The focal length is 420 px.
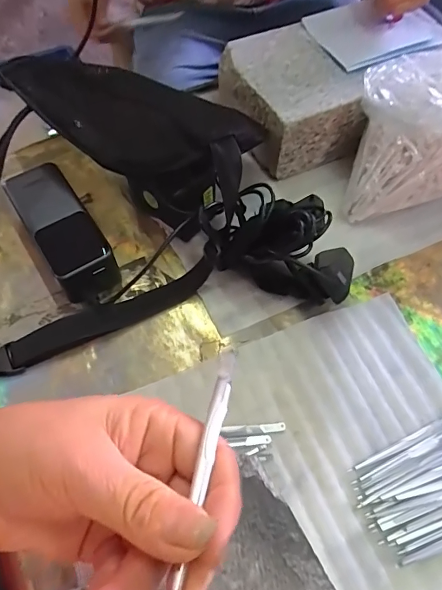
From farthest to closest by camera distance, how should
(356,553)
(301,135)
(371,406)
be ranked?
(301,135) → (371,406) → (356,553)

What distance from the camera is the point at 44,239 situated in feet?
1.201

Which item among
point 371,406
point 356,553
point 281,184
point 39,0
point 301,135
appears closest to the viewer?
point 356,553

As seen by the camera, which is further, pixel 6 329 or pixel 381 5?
pixel 381 5

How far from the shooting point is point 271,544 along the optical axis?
0.821 feet

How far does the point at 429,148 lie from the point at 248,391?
0.266 meters

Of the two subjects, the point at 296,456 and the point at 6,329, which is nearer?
the point at 296,456

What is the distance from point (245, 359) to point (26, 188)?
256 mm

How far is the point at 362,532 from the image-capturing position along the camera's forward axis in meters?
0.301

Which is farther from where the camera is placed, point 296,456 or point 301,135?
point 301,135

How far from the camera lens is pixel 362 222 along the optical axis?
1.421 ft

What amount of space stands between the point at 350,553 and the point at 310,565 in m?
0.068

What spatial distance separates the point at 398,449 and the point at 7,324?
34.8 cm

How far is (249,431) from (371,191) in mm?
254

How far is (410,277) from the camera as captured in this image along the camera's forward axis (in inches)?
16.10

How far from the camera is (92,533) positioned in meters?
0.181

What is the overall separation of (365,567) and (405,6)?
0.530m

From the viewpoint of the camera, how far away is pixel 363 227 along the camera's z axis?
0.430 metres

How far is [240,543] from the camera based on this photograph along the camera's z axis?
0.249m

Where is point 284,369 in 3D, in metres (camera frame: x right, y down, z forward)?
(0.054, 0.063, 0.357)

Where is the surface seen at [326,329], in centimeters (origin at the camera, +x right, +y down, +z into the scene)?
(9.3, 3.1, 36.9)

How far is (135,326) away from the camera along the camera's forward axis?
0.380 m

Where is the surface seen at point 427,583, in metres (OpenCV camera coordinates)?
(0.141, 0.196, 0.286)
